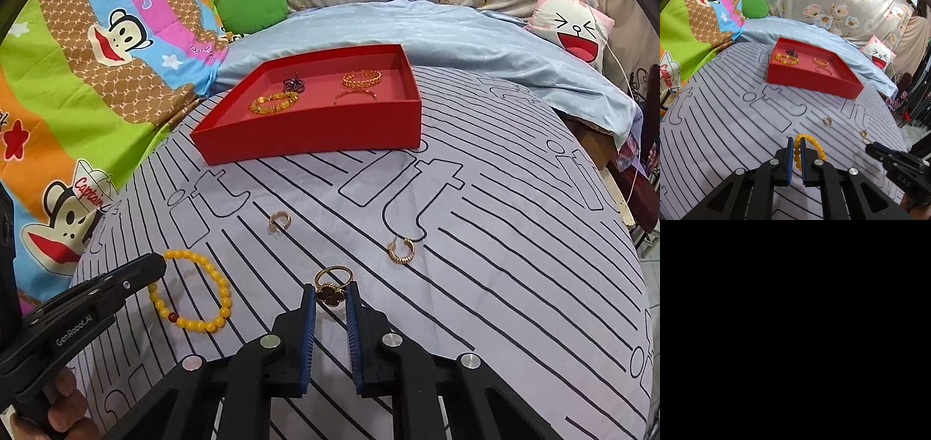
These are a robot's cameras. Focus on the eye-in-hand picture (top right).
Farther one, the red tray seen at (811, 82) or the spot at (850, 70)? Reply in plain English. Comparing how far the red tray seen at (811, 82) and the spot at (850, 70) are from the camera, the farther is the spot at (850, 70).
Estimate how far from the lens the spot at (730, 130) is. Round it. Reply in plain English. Measured from the camera, the spot at (730, 130) is 14 cm away.
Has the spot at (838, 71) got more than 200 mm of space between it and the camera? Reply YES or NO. YES
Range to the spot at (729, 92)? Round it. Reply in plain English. The spot at (729, 92) appears at a camera distance of 19 cm.
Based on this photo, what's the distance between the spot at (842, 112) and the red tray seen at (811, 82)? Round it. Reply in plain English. A string stretched from the spot at (842, 112) to the red tray seen at (811, 82) would measure 10 cm.
